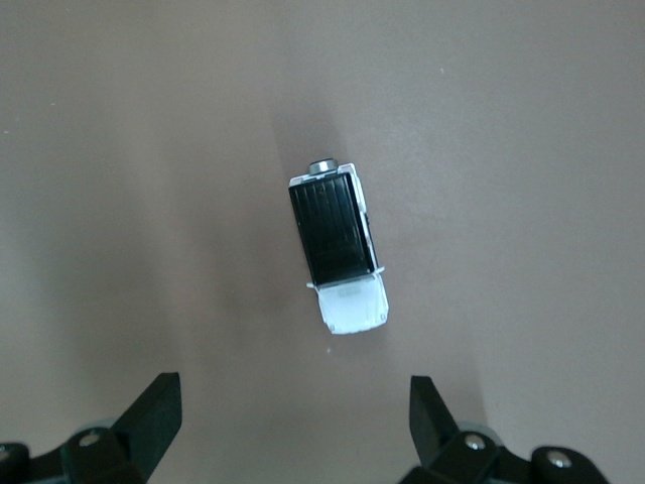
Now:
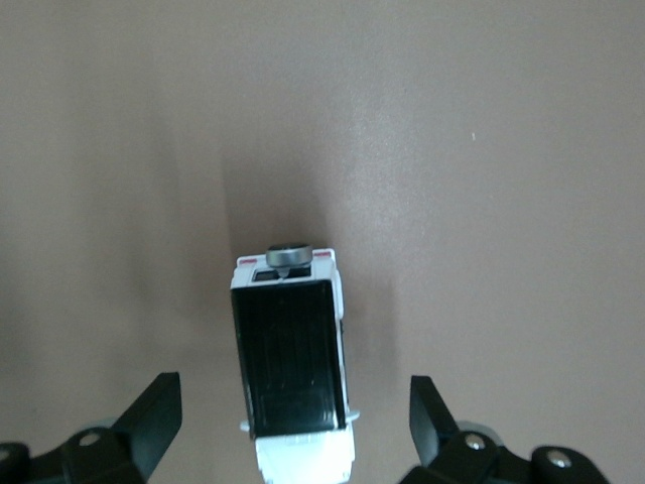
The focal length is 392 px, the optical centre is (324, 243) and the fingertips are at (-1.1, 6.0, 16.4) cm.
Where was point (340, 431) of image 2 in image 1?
[372, 279]
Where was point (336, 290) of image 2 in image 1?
[356, 185]
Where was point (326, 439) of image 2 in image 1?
[363, 286]
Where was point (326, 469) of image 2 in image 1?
[367, 311]
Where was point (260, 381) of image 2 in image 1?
[314, 244]
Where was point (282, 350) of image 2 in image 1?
[325, 221]
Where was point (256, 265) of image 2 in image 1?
[302, 178]
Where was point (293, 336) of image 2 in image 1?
[331, 211]
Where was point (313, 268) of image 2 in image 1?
[339, 170]
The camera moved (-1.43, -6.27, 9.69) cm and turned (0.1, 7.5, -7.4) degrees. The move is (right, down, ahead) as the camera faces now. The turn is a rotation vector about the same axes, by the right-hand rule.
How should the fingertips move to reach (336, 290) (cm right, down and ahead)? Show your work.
Match in image 1: (356, 185)
Lens distortion: small
With the camera's turn undone = (356, 185) rotated by (-0.1, -7.5, 7.4) degrees = (312, 187)
Parallax in y = 187 - 290 = -103 px
Pixels from centre = 187 - 243 = -56 px
Depth = (focal length * move down - pixels from centre * move ahead) / parallax = (392 * (-6.27) - (-56) * 9.69) / (-103) = (-2457.84 - (-542.64)) / (-103) = -1915.2 / (-103) = 18.6 cm
Right of the camera = (x - centre x) * depth / focal length = (336 - 324) * 18.6 / 392 = 0.6 cm
Down from the camera = (y - centre y) * depth / focal length = (290 - 243) * 18.6 / 392 = 2.2 cm
From the fingertips = (right, down, depth) - fingertips = (0.6, 2.2, 18.6) - (-1.1, 6.0, 16.4) = (1.7, -3.8, 2.2) cm
Between the fingers? no
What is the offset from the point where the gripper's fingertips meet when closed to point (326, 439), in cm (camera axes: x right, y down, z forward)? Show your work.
Match in image 1: (363, 286)
Lens distortion: small
With the camera's turn undone = (363, 286) rotated by (-0.1, -7.5, 7.4) degrees = (306, 288)
Parallax in y = 288 - 439 = -151 px
Pixels from centre = 288 - 243 = 45 px
Depth = (focal length * move down - pixels from centre * move ahead) / parallax = (392 * (-6.27) - 45 * 9.69) / (-151) = (-2457.84 - 436.05) / (-151) = -2893.89 / (-151) = 19.2 cm
Right of the camera = (x - centre x) * depth / focal length = (326 - 324) * 19.2 / 392 = 0.1 cm
Down from the camera = (y - centre y) * depth / focal length = (439 - 243) * 19.2 / 392 = 9.6 cm
From the fingertips = (right, down, depth) - fingertips = (0.1, 9.6, 19.2) - (-1.1, 6.0, 16.4) = (1.2, 3.6, 2.8) cm
Between the fingers? no
